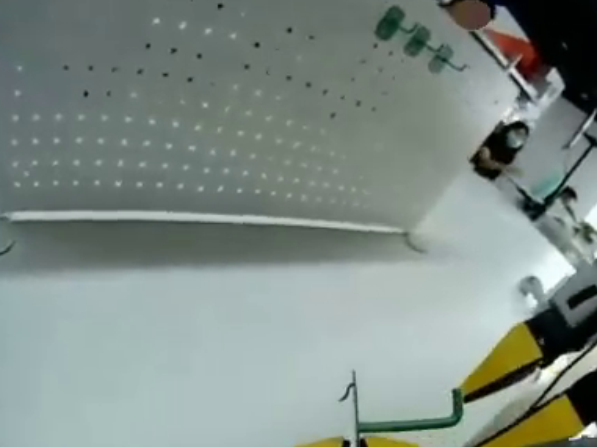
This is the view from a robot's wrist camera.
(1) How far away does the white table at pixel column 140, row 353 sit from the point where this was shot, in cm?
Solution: The white table at pixel column 140, row 353 sits about 25.8 centimetres away.
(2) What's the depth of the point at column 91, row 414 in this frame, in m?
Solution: Approximately 0.194 metres.
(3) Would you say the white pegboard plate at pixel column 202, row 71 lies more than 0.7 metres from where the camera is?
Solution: nope
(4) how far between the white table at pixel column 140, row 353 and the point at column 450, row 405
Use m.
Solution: Straight line: 0.363 metres.
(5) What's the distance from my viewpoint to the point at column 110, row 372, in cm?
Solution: Roughly 23.0 centimetres.
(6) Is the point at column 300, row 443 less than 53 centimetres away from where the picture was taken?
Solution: yep
